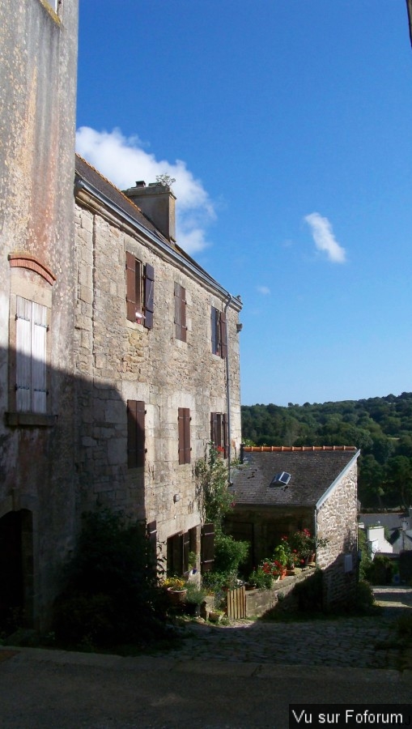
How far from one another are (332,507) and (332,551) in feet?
3.24

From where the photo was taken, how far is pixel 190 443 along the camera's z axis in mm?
12969

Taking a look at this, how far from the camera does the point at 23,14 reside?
24.7 ft

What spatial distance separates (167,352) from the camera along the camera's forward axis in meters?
11.9

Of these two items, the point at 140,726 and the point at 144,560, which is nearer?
the point at 140,726

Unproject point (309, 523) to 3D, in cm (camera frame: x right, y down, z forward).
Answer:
(225, 345, 1362)

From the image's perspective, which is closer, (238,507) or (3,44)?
(3,44)

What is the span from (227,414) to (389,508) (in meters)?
66.6

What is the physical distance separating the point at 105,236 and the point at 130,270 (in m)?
0.96

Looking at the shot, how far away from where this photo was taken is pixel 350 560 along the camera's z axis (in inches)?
600

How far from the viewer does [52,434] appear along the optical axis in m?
7.75

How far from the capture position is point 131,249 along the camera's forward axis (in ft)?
34.8

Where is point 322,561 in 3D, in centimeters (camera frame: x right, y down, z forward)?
(256, 433, 1381)

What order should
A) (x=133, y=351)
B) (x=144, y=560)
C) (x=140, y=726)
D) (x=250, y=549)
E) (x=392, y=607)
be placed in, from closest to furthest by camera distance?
(x=140, y=726) → (x=144, y=560) → (x=133, y=351) → (x=250, y=549) → (x=392, y=607)

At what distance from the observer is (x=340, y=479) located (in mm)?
14641

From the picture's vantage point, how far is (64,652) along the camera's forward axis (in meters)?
6.13

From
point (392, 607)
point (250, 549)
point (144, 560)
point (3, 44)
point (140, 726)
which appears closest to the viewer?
point (140, 726)

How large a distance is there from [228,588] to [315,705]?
805 cm

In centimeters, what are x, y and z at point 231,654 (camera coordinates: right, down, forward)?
(29, 330, 714)

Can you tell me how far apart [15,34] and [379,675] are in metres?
7.63

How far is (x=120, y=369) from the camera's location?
9961 millimetres

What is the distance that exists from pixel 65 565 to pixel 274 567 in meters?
6.01

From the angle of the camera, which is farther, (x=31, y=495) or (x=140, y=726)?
(x=31, y=495)
